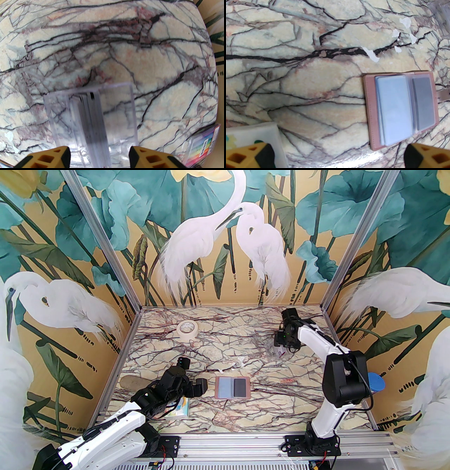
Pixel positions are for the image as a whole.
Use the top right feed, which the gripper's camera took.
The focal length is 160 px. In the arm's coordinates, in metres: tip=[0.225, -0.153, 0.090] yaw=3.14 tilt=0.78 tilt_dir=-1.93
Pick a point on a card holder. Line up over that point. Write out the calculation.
Card holder: pixel (372, 112)
Spot straight below the gripper: (307, 134)
Offset right in the image: about 0.082 m
Offset up in the image: about 0.025 m
Image right, in the arm's axes = (cos(yaw), sin(yaw)) = (cos(3.14), sin(3.14)) = (-1.000, 0.002)
Image up, in the arm's axes = (-sin(yaw), cos(yaw)) = (-0.002, -1.000)
Move = offset right * image right + offset up * image up = 0.082 * (-1.000, 0.002) + 0.025 * (-0.002, -1.000) = (-0.082, -0.025) m
Goal = tip + move = (0.225, -0.153) + (-0.082, -0.025) = (0.143, -0.178) m
Distance to move = sqrt((-0.082)^2 + (-0.025)^2) = 0.086 m
Lined up already (within 0.02 m)? 0.086 >= 0.02, so no
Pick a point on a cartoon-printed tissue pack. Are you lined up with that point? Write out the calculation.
Cartoon-printed tissue pack: pixel (250, 140)
Spot straight below the gripper: (307, 134)
Offset right in the image: about -0.056 m
Offset up in the image: about -0.001 m
Image right, in the arm's axes = (cos(yaw), sin(yaw)) = (cos(3.14), sin(3.14)) = (-1.000, 0.002)
Image up, in the arm's axes = (-sin(yaw), cos(yaw)) = (-0.002, -1.000)
Move = offset right * image right + offset up * image up = -0.056 * (-1.000, 0.002) + (-0.001) * (-0.002, -1.000) = (0.056, 0.001) m
Goal = tip + move = (0.225, -0.153) + (0.056, 0.001) = (0.281, -0.152) m
Distance to move = sqrt(0.056^2 + 0.001^2) = 0.056 m
Lined up (within 0.02 m)? 0.056 >= 0.02, so no
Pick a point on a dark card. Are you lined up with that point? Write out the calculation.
Dark card: pixel (422, 104)
Spot straight below the gripper: (307, 134)
Offset right in the image: about 0.183 m
Offset up in the image: about 0.031 m
Image right, in the arm's axes = (cos(yaw), sin(yaw)) = (cos(3.14), sin(3.14)) = (-1.000, 0.002)
Image up, in the arm's axes = (-sin(yaw), cos(yaw)) = (-0.002, -1.000)
Move = offset right * image right + offset up * image up = 0.183 * (-1.000, 0.002) + 0.031 * (-0.002, -1.000) = (-0.183, -0.031) m
Goal = tip + move = (0.225, -0.153) + (-0.183, -0.031) = (0.042, -0.184) m
Distance to move = sqrt((-0.183)^2 + (-0.031)^2) = 0.186 m
Lined up (within 0.02 m)? 0.186 >= 0.02, so no
